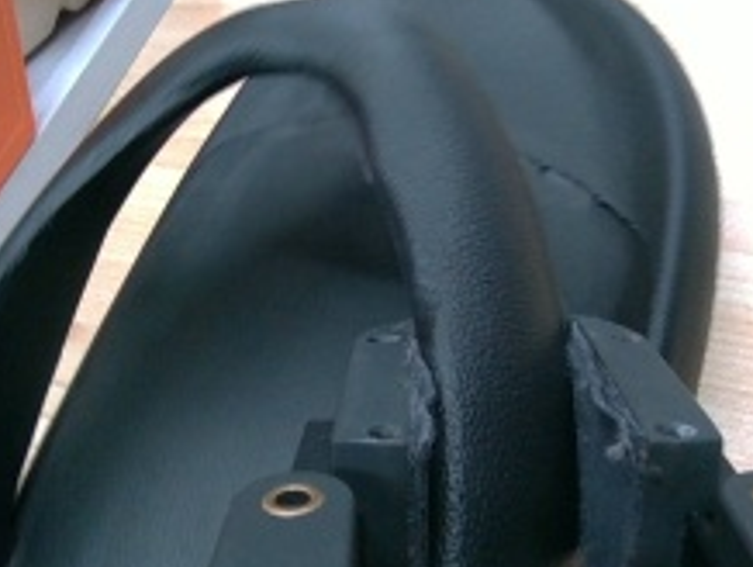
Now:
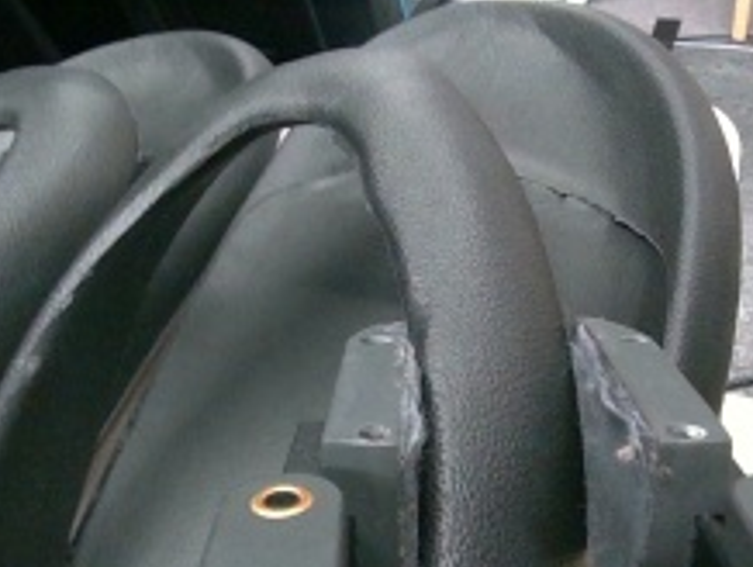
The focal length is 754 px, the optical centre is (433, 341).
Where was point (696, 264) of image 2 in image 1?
moved
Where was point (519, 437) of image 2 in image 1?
moved
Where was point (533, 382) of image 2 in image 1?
moved
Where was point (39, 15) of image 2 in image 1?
out of view
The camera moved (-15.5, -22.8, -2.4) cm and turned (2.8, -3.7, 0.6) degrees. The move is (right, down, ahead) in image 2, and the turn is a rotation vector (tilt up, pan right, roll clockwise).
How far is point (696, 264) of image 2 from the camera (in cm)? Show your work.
Same point in image 1: it moved, so can't triangulate
Depth by eye ≈ 12.7 cm
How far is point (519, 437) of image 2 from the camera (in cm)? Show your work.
Same point in image 1: it moved, so can't triangulate
Depth by eye ≈ 8.6 cm
